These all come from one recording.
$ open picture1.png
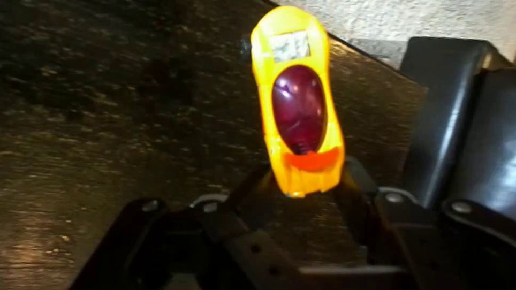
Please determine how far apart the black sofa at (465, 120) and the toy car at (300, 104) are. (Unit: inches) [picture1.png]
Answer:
22.0 inches.
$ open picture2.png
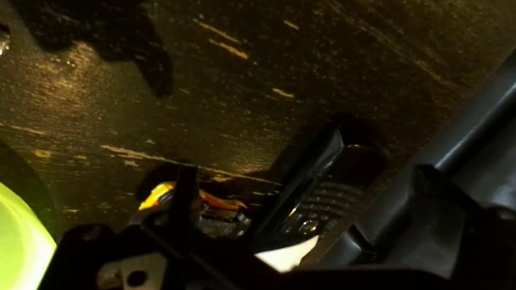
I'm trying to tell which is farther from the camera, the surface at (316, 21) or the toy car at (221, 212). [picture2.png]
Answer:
The toy car at (221, 212).
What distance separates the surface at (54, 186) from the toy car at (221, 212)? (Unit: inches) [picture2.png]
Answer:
3.8 inches.
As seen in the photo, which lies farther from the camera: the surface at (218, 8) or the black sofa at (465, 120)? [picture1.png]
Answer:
The black sofa at (465, 120).
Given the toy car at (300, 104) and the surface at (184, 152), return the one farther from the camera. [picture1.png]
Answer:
The surface at (184, 152).
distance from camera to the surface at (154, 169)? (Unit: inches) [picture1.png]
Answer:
8.1 inches.
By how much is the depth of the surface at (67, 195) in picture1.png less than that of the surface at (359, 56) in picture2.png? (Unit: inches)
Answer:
1.3 inches.
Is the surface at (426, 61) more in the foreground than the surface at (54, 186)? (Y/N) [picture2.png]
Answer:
N.
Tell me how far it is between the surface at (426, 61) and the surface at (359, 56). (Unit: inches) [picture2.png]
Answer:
2.1 inches.
